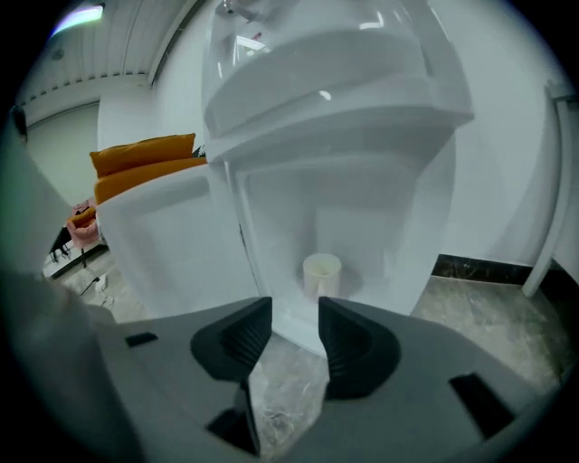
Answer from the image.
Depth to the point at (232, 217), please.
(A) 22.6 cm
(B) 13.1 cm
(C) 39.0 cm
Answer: A
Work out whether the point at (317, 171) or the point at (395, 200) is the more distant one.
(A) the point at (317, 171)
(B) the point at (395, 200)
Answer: A
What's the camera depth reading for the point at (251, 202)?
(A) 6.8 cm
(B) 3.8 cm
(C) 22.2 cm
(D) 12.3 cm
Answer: C
